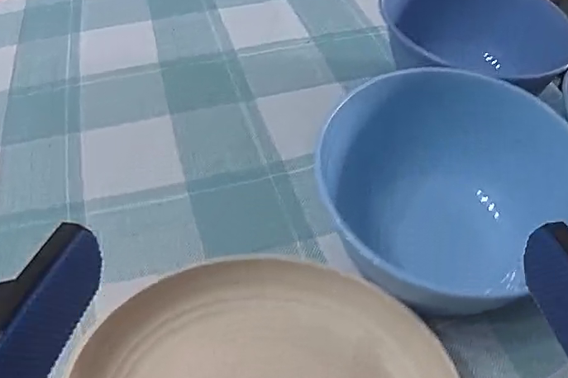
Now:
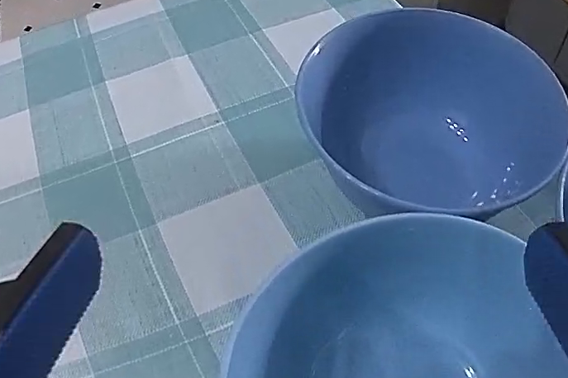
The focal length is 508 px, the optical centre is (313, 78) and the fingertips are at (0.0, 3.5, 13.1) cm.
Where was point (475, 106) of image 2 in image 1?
[510, 46]
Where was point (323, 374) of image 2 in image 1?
[380, 201]
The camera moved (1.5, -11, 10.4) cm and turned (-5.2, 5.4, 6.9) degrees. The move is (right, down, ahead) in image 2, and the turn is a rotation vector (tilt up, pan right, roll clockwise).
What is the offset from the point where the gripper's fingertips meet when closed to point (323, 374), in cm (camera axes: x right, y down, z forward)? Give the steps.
Match in image 1: (380, 201)
Lens distortion: too large to triangulate
Estimated depth: about 23.8 cm
Right of the camera: about 0.5 cm
Down from the camera: about 15.8 cm
From the fingertips = (right, down, depth) - fingertips = (0.5, 15.8, 23.8) - (0.0, 3.5, 13.1) = (0.5, 12.3, 10.7) cm
Is that point where the fingertips would close? no
